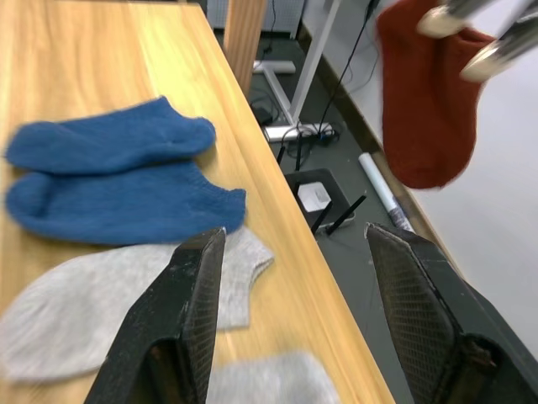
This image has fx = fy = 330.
the blue sock near (157, 204) length (inches) = 7
Distance (the light grey sock near (60, 326), the blue sock near (157, 204)) (inches) = 5
shallower of the blue sock near (157, 204) and the light grey sock near (60, 326) = light grey sock
